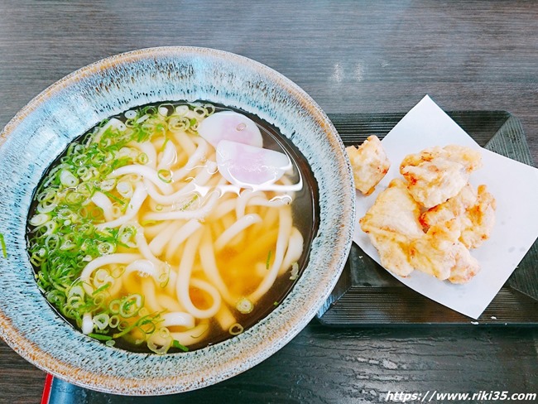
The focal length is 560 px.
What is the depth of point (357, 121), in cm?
42.7
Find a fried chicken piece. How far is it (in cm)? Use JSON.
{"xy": [393, 226], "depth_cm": 37.3}
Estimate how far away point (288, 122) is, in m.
0.370
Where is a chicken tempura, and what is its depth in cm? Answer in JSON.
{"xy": [439, 172], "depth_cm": 37.8}
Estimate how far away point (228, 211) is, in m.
0.373
